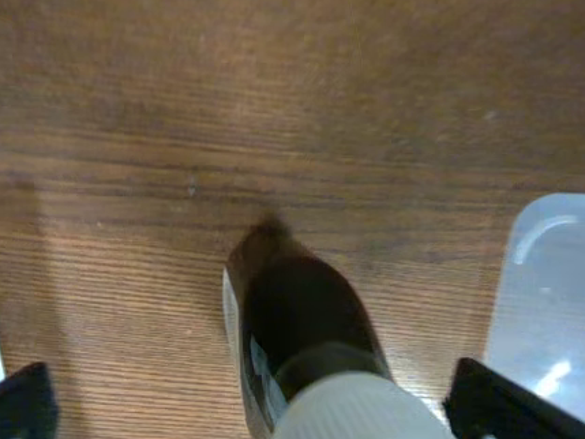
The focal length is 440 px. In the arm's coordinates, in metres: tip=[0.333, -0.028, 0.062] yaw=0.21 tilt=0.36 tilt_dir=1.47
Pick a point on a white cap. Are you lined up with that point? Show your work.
White cap: at (367, 430)
Going straight down, the gripper lands at: (252, 385)
Offset right in the image ≈ 0.012 m
Offset up in the image ≈ 0.010 m, ignoring height (the point only appears below the landing spot because of the viewpoint)
Image right, in the arm's axes = (cos(yaw), sin(yaw)) = (cos(0.21), sin(0.21)) = (0.978, 0.208)
Image up, in the arm's axes = (-sin(yaw), cos(yaw)) = (-0.208, 0.978)
Move = offset right × image right + offset up × image up = 0.012 × (0.978, 0.208) + 0.010 × (-0.208, 0.978) = (0.010, 0.012) m
Target = tip + move = (0.333, -0.028) + (0.010, 0.012) = (0.343, -0.016) m
Distance to move = √(0.010² + 0.012²) = 0.016 m
Lined up (within 0.02 m)? 0.016 < 0.02, so yes
